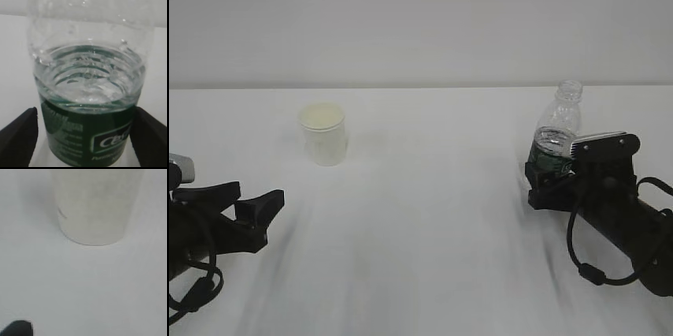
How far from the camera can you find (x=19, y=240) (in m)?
0.30

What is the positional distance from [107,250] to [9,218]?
8.0 centimetres

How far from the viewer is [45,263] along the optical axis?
279 mm

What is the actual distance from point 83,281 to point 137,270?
0.04m

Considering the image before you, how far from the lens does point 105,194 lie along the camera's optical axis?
25.9 cm

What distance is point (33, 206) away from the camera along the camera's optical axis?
0.33 metres

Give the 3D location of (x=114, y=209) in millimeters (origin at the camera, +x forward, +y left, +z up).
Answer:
(272, -21, 29)

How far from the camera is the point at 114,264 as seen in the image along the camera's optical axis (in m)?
0.28

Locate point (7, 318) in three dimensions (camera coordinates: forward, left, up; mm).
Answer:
(245, 44, -38)

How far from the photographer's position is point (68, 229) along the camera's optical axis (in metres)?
0.29

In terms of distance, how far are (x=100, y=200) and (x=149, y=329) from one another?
8.8cm

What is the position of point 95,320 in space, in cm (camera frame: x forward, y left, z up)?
(24.4, -0.7, -4.1)

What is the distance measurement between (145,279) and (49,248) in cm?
7.1

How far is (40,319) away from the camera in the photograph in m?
0.24

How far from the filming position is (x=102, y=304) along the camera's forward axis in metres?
0.25

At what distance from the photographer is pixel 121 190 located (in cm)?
26.0
